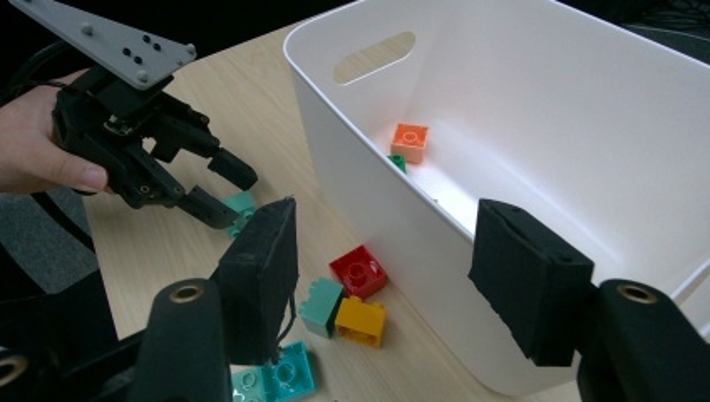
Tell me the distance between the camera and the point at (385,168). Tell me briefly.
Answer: 7 inches or so.
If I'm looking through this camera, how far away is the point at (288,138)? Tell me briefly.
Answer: 16 inches, roughly.
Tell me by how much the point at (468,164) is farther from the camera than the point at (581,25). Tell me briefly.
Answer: 4 inches, approximately.
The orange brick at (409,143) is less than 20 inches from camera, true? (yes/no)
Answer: yes
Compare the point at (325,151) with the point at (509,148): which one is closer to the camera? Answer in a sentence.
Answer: The point at (325,151) is nearer the lens.
